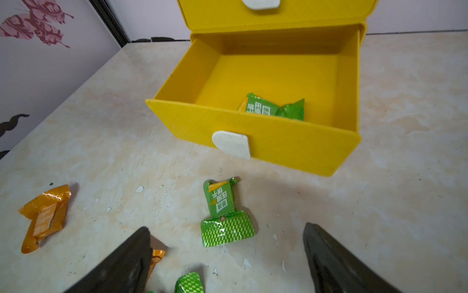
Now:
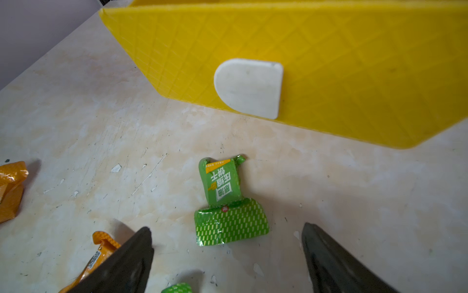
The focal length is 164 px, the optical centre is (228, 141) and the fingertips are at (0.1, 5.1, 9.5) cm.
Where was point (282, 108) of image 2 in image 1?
[253, 152]
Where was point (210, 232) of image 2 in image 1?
[212, 236]
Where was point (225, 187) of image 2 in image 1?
[222, 202]
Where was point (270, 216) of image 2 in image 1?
[256, 223]
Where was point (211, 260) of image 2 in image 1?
[213, 257]
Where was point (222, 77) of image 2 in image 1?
[217, 137]
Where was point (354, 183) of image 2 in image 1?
[317, 198]
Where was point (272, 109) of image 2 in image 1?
[246, 154]
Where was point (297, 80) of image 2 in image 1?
[258, 140]
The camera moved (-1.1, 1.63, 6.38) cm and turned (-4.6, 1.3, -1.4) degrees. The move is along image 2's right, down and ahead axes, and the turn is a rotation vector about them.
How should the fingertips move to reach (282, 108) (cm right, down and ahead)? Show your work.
In image 1: (253, 152)
Lens distortion: small
With the camera's turn undone = (253, 152) rotated by (4.6, -1.3, 1.4) degrees = (249, 139)
Parallax in x = 249 - 282 = -33 px
Pixels from centre = 249 - 228 = 21 px
Depth = (focal length * move right - pixels from centre * move ahead) / parallax = (164 * (-1.1) - 21 * 6.38) / (-33) = (-180.4 - 133.98) / (-33) = -314.38 / (-33) = 9.5 cm
Right of the camera = (x - centre x) * depth / focal length = (282 - 228) * 9.5 / 164 = 3.1 cm
Down from the camera = (y - centre y) * depth / focal length = (108 - 141) * 9.5 / 164 = -1.9 cm
Offset = (right, down, depth) - fingertips = (3.1, -1.9, 9.5) - (0.1, 5.1, 9.5) = (3.0, -7.0, 0.0) cm
Between the fingers? no
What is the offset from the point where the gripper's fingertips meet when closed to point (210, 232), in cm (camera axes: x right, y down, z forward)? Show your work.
In image 1: (212, 236)
Lens distortion: small, but non-square pixels can throw off triangulation
Depth by eye: about 15.1 cm
Right of the camera: about -1.6 cm
Down from the camera: about 7.9 cm
Offset = (right, down, depth) - fingertips = (-1.6, 7.9, 15.1) - (0.1, 5.1, 9.5) = (-1.7, 2.8, 5.6) cm
Between the fingers? no
